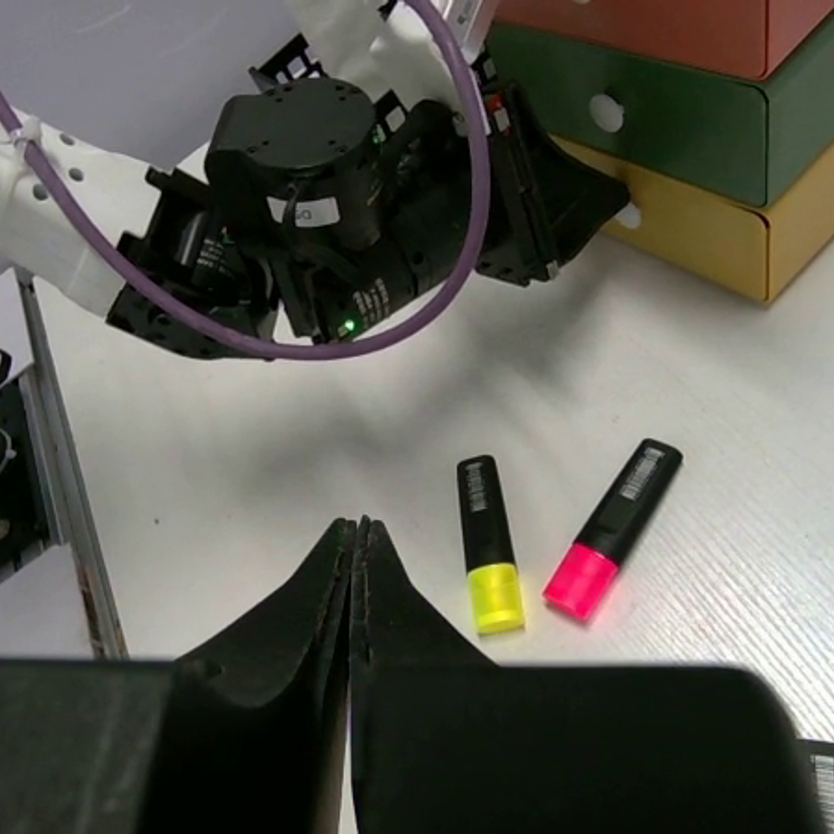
**distance camera the yellow highlighter pen located at <491, 567>
Use m. A rough figure will do. Digits only.**
0.39

**The yellow bottom drawer located at <747, 249> — depth? Use m. A rough figure will do. Digits only.**
0.39

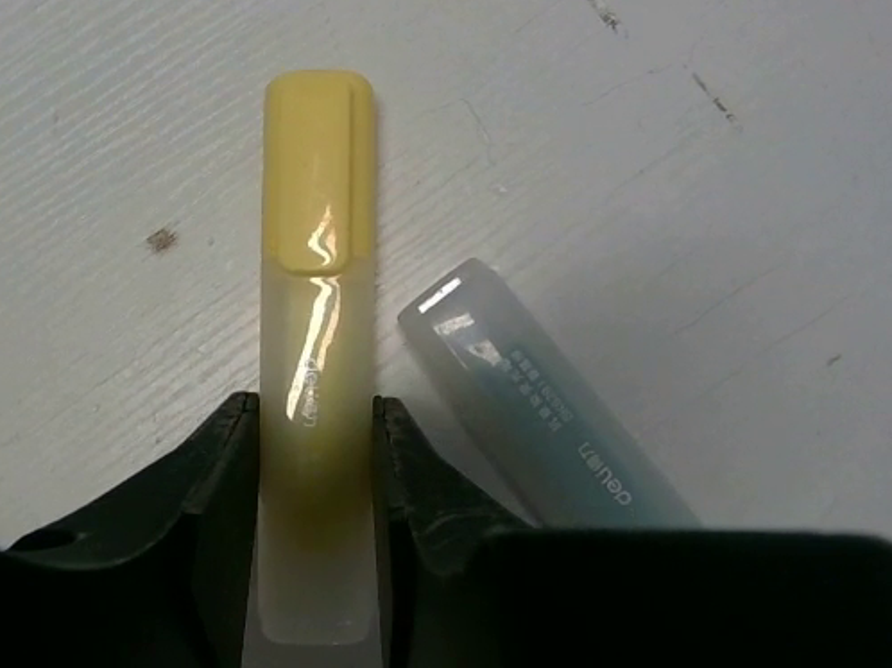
**distance camera the yellow marker located at <317, 206>
Use m. A rough figure will do. Digits only.**
0.14

